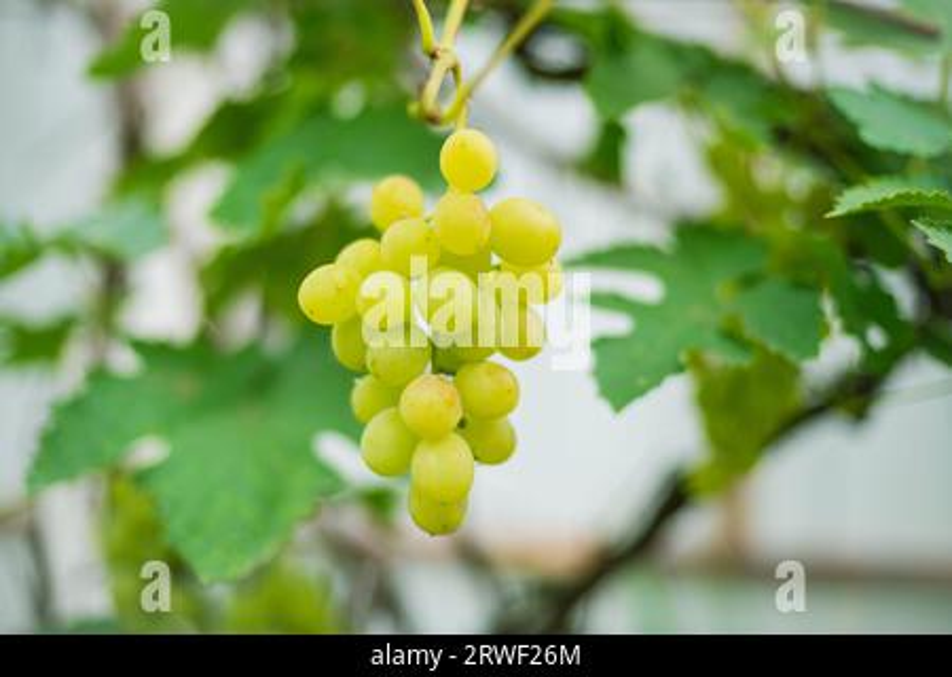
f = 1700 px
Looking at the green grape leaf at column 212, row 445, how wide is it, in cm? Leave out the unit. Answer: 13
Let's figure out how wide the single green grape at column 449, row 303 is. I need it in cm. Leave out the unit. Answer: 2
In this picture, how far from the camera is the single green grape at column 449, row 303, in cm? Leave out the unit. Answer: 53
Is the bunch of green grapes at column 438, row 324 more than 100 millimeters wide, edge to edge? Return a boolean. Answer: false
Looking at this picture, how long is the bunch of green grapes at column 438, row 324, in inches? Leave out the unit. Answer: 5
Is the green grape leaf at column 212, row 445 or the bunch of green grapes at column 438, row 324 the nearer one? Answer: bunch of green grapes
